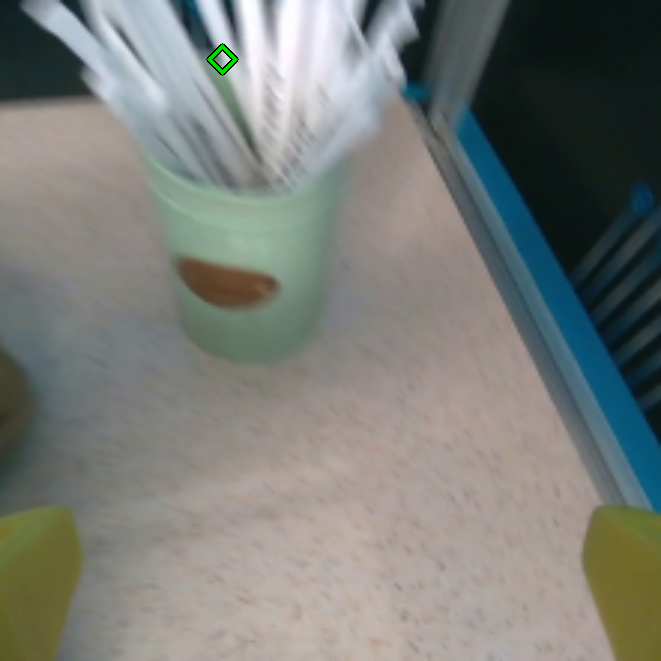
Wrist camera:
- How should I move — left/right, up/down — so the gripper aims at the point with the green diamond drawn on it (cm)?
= 4.9 left and 7.4 up
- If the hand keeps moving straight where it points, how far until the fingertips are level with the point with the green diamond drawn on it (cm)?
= 21.8
